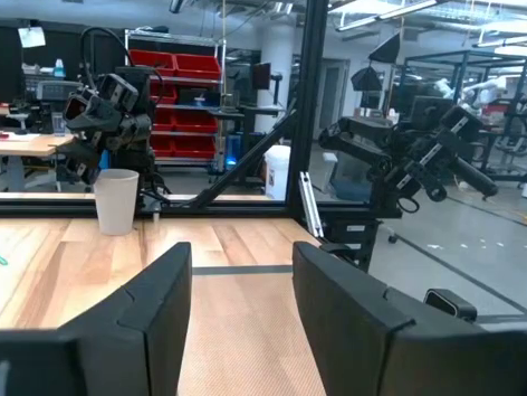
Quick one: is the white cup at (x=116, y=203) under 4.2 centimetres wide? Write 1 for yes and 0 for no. 0
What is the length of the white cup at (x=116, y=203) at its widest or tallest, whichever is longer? 12.5 centimetres
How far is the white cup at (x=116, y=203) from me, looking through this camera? 63.8 centimetres
